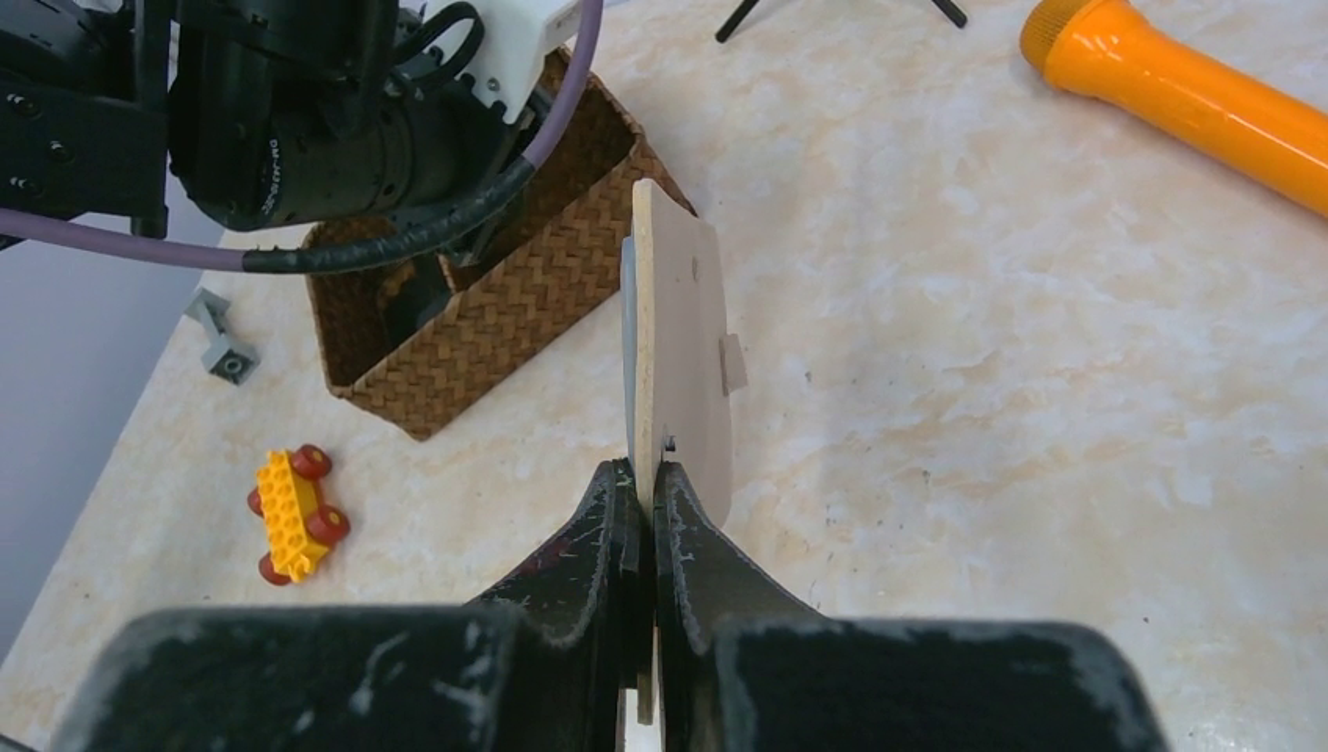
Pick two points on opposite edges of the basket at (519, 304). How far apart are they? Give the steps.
Actual size ~ 26.0 cm
Opposite edges: (327, 386), (654, 155)
Size in pixels = sqrt((654 - 327)**2 + (386 - 155)**2) = 400 px
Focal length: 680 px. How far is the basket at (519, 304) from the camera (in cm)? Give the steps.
Distance from the camera = focal length * actual size / size in pixels = 680 * 26.0 / 400 = 44.2 cm
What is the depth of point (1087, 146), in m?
0.364
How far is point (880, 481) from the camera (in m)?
0.336
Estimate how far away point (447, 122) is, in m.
0.301
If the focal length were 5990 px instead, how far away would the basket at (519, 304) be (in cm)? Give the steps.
Distance from the camera = focal length * actual size / size in pixels = 5990 * 26.0 / 400 = 389.4 cm
